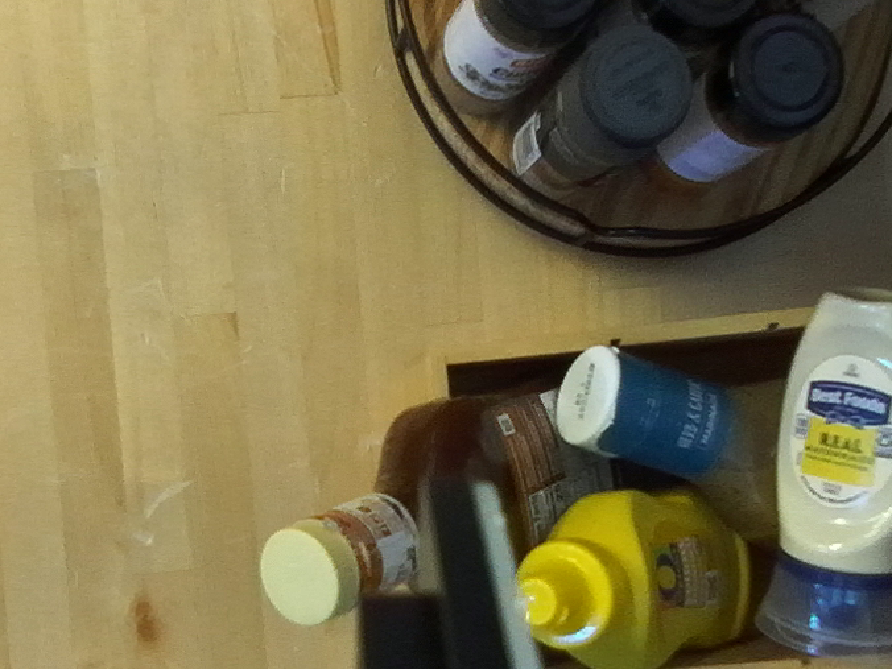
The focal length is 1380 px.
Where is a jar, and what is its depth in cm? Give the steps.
Location: (765, 98)
Opposite edges: (679, 179), (828, 30)
Size in the image = sqrt((828 - 679)^2 + (179 - 30)^2) = 211 px
Real size ≈ 8.2 cm
Depth = focal length * real size / size in the image = 1380 * 8.2 / 211 = 53.6 cm
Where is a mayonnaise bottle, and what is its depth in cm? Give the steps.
Location: (871, 375)
Opposite edges: (833, 653), (888, 293)
Size in the image = sqrt((888 - 833)^2 + (653 - 293)^2) = 364 px
Real size ≈ 13.8 cm
Depth = focal length * real size / size in the image = 1380 * 13.8 / 364 = 52.3 cm
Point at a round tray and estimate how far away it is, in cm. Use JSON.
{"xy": [634, 213], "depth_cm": 61.6}
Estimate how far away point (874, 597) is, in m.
0.53
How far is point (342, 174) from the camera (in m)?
0.63
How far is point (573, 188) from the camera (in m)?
0.61
